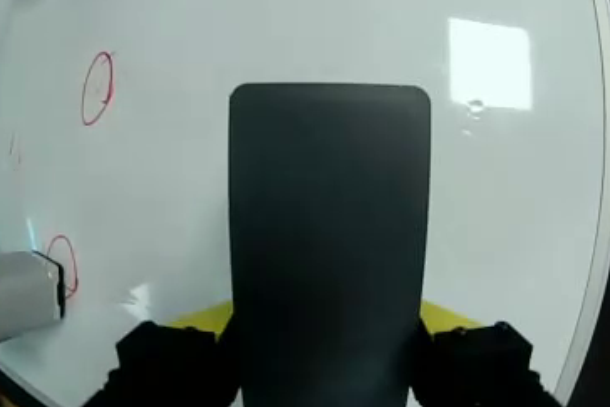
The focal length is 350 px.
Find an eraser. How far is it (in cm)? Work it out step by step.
Pixel: (327, 257)
Edge pixels: (232, 269), (423, 271)
Size in the image = √((423 − 232)² + (271 − 269)²) = 191 px
Real size ≈ 4.9 cm
Distance from the camera = focal length × real size ÷ size in the image = 350 × 4.9 ÷ 191 = 9.0 cm
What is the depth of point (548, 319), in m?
0.164
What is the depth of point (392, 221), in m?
0.084
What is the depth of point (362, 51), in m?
0.184
